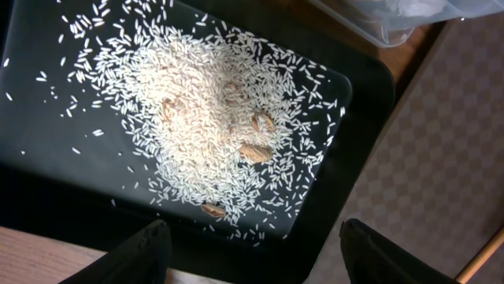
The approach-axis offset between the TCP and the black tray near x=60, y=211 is 7.1 centimetres.
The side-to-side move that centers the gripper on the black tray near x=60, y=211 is 14.0 centimetres to the left.
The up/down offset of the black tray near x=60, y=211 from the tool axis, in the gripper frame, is 5.3 centimetres down.
